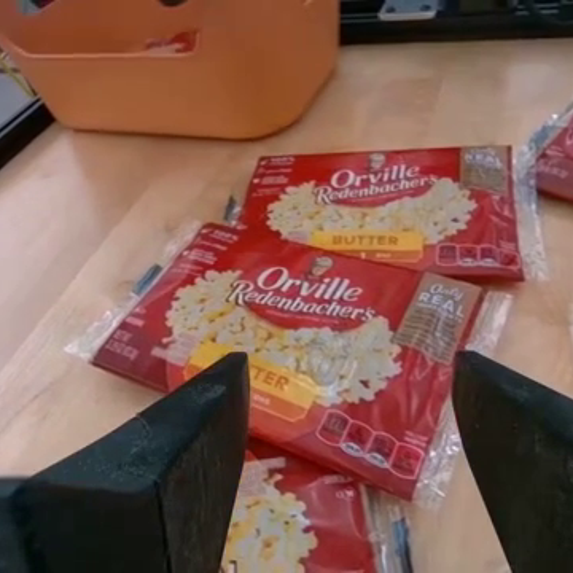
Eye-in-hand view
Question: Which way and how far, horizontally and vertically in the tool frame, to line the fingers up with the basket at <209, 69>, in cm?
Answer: To line the gripper up with the basket at <209, 69> in its own frame, it should move 7.8 centimetres to the left and 7.9 centimetres up.

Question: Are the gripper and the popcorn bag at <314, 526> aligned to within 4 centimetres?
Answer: No

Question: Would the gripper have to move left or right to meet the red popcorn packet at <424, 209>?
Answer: Should be right.

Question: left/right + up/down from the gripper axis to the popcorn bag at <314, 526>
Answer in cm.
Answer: To center the popcorn bag at <314, 526> on the tool axis, the gripper moves 0.7 centimetres to the left and 8.6 centimetres down.

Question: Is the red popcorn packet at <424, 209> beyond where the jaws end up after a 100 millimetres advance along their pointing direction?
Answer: Yes

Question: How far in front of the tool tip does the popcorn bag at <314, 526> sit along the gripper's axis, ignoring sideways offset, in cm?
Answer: The popcorn bag at <314, 526>: 4.8 centimetres.

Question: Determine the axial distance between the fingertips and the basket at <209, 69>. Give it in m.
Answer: Approximately 0.289 metres.

